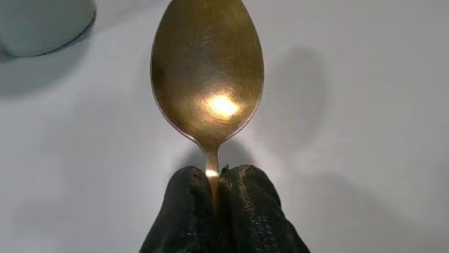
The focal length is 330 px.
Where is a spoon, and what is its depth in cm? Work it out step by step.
Pixel: (208, 63)
Opposite edges: (153, 90), (261, 90)
Size in the image = 261 - 153 = 108 px
True size ≈ 4.0 cm
Distance from the camera = focal length · true size / size in the image = 330 · 4.0 / 108 = 12.2 cm
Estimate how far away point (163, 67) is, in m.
0.12
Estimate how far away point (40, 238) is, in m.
0.15
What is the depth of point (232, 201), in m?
0.08
